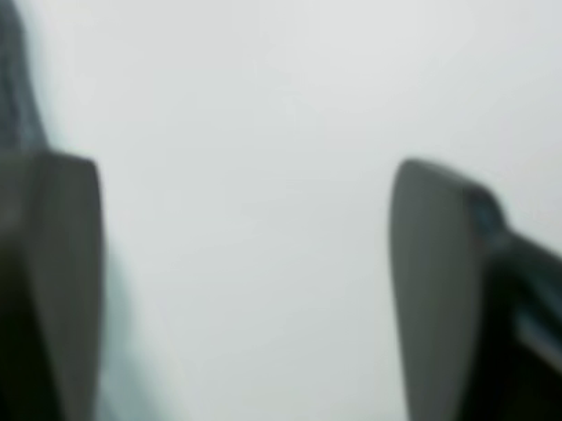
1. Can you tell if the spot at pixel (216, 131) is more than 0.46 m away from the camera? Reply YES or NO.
NO
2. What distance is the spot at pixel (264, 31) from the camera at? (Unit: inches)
The distance from the camera to the spot at pixel (264, 31) is 7.7 in.
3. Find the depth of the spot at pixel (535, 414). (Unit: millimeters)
In camera coordinates, the spot at pixel (535, 414) has a depth of 80 mm.
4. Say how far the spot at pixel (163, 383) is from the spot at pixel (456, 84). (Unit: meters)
The distance separating the spot at pixel (163, 383) and the spot at pixel (456, 84) is roughly 0.105 m.
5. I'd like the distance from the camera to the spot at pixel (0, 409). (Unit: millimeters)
The range from the camera to the spot at pixel (0, 409) is 86 mm.
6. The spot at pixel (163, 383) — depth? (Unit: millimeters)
Relative to the camera, the spot at pixel (163, 383) sits at a depth of 169 mm.
